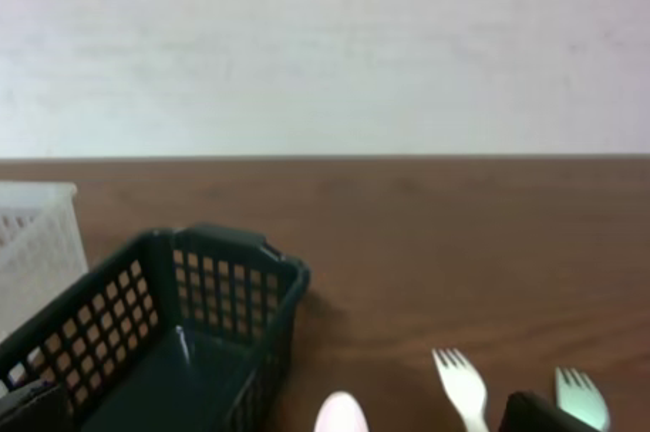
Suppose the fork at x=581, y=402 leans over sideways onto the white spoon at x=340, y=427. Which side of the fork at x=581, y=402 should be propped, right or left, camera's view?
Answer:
Left.
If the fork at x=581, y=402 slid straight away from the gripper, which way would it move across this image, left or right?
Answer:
Right.
